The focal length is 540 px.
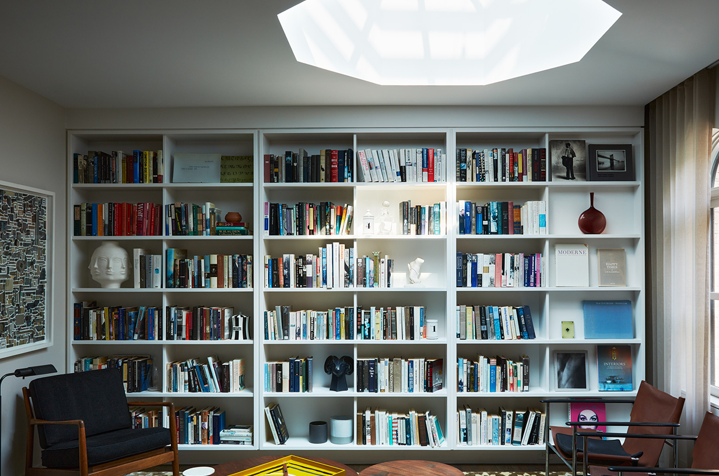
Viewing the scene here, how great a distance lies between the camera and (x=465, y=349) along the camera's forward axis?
452 centimetres

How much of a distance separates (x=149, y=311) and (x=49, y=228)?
0.95 m

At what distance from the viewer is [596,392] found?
13.6 ft

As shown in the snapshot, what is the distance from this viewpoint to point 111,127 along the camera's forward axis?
443 centimetres

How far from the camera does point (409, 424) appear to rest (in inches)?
164

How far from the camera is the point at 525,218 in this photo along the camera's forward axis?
4.27m

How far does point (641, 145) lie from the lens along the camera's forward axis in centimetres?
422

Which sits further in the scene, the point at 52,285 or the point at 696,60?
the point at 52,285

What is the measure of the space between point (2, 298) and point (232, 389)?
1.69m

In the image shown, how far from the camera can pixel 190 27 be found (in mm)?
2958

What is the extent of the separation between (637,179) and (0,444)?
4857 millimetres

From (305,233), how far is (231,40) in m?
1.66

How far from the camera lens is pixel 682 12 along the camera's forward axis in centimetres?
267

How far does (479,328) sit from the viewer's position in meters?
4.22

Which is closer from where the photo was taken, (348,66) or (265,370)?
(348,66)

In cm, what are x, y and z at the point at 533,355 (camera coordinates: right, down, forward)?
(147, 99, 444)

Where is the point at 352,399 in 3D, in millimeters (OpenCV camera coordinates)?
(-55, 1359, 4502)

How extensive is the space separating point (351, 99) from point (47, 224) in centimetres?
246

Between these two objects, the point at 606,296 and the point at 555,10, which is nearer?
the point at 555,10

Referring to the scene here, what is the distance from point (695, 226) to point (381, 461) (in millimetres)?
2877

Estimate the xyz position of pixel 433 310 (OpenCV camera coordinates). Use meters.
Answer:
(0.63, 0.61, 4.53)
